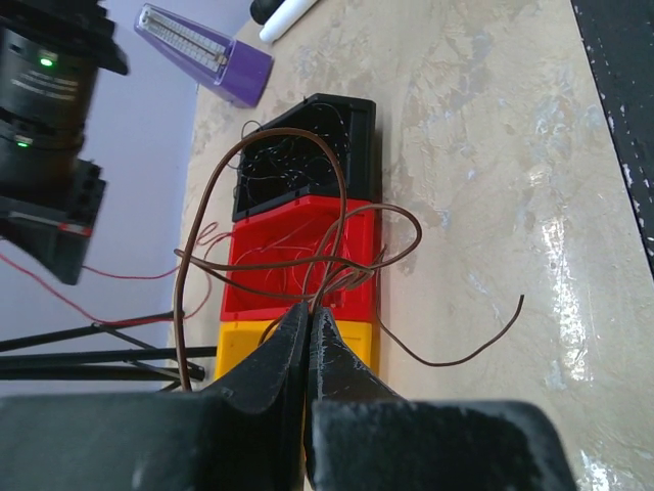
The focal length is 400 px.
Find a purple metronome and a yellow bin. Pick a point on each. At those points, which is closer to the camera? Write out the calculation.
Purple metronome: pixel (232, 69), depth ~ 64.1 cm
Yellow bin: pixel (239, 337), depth ~ 46.1 cm
Comparison: 46.1 < 64.1
Closer to the camera: yellow bin
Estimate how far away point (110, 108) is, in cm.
78.5
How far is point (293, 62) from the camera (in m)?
0.63
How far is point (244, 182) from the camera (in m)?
0.50
